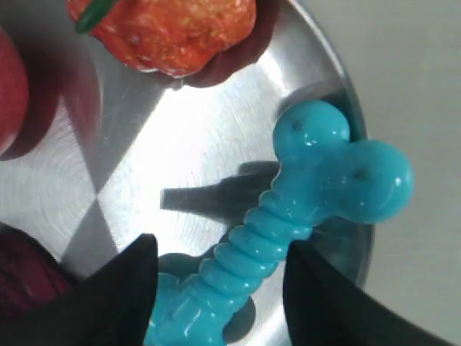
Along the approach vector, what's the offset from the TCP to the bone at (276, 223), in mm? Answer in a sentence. Depth-wise, along the approach, the bone at (276, 223) lies in front of the fingers by 30 millimeters.
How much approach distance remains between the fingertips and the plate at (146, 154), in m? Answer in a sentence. The forward offset of the plate at (146, 154) from the gripper's fingertips along the gripper's axis is 0.077 meters.
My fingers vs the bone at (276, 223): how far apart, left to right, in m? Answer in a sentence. In the left-right direction, the bone at (276, 223) is displaced from the claw by 0.023 meters to the right.
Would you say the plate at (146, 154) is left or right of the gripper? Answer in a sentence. With respect to the fingers, the plate at (146, 154) is located on the left.
